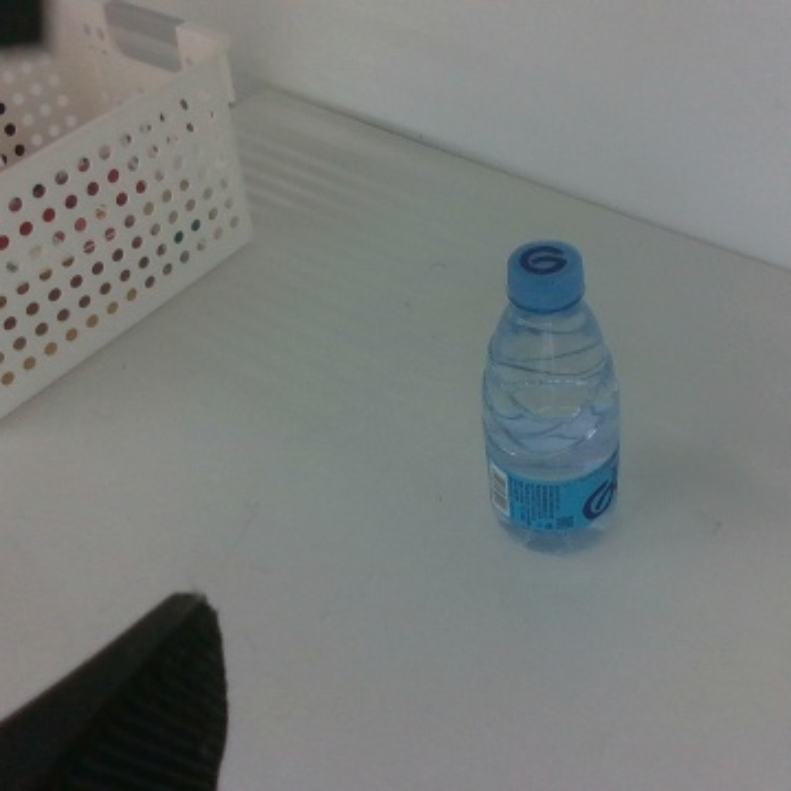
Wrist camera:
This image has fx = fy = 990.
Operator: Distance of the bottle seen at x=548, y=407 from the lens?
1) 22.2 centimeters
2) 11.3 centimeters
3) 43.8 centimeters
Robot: 3
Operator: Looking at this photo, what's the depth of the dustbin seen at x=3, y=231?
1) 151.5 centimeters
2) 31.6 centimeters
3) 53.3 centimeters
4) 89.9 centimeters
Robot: 3
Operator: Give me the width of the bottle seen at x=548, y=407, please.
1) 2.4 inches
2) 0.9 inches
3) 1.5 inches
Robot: 1
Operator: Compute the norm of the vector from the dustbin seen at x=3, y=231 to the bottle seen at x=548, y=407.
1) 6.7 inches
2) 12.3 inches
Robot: 2
